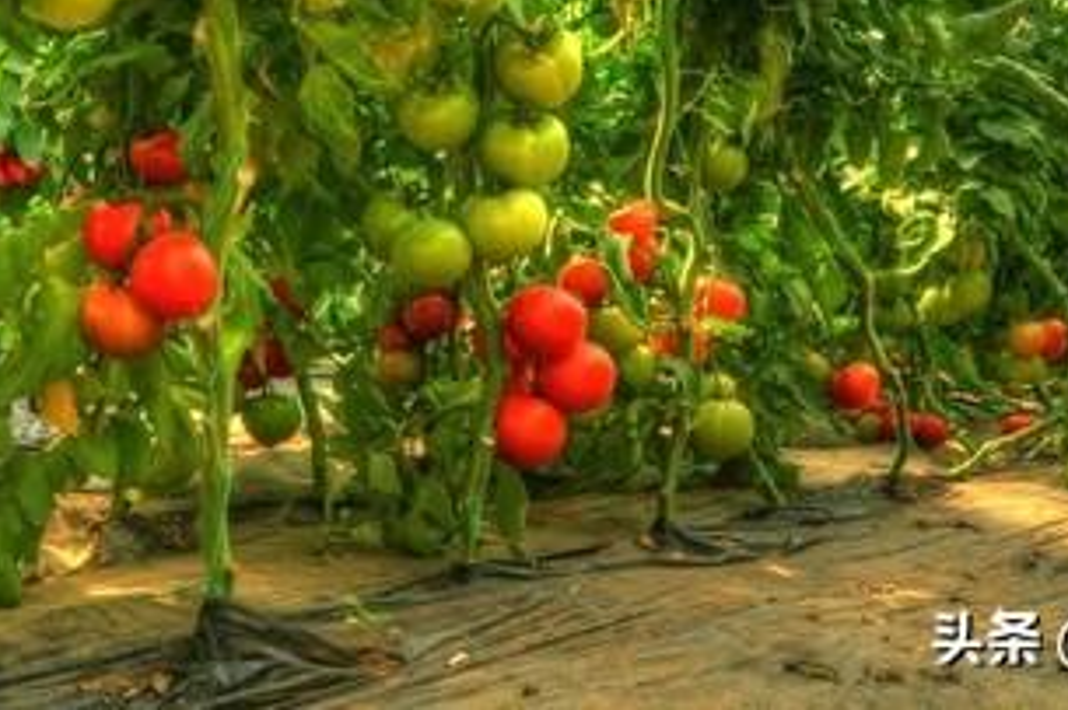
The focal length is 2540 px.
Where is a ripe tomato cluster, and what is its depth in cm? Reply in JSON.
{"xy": [145, 260], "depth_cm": 166.0}
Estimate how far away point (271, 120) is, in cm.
186.8
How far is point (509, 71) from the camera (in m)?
2.009
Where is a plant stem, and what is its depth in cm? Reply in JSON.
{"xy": [222, 229], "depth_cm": 168.3}
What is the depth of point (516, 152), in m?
2.025
